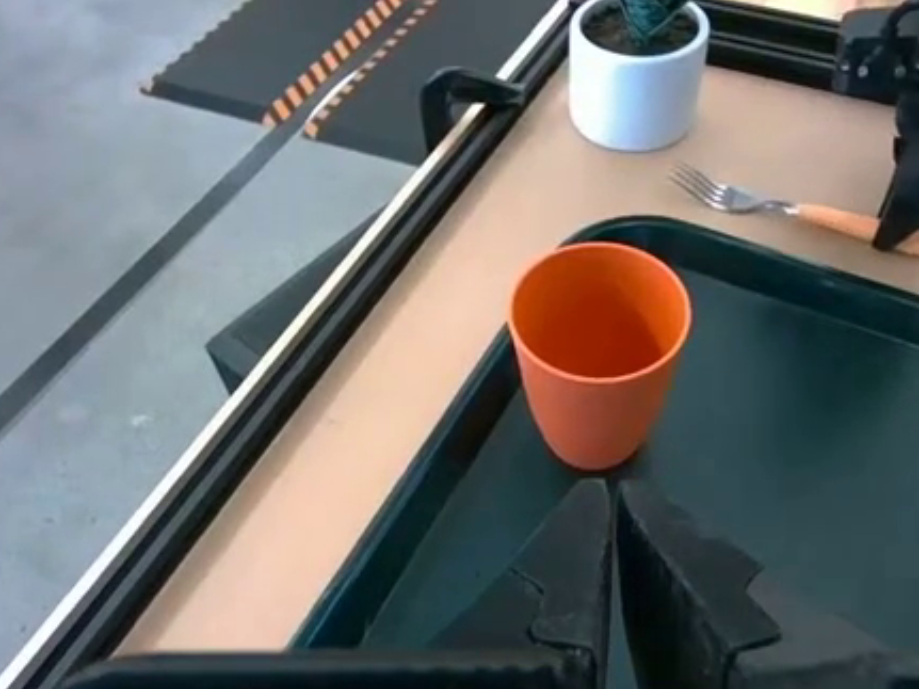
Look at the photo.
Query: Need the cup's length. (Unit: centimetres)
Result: Maybe 11 cm.
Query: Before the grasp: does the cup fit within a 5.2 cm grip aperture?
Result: no
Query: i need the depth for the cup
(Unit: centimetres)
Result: The camera is 34 cm from the cup.
